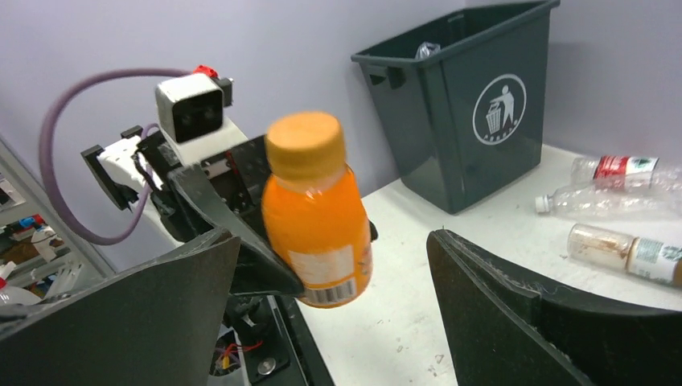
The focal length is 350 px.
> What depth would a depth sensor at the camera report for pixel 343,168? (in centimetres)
The range from the camera to pixel 343,168 is 18.0cm.
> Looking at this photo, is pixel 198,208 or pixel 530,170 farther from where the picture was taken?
For pixel 198,208 versus pixel 530,170, the deeper object is pixel 530,170.
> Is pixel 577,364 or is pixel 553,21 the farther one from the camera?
Between pixel 553,21 and pixel 577,364, the one that lies farther from the camera is pixel 553,21.
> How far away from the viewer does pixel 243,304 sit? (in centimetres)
The range from the camera to pixel 243,304 is 55.4cm.
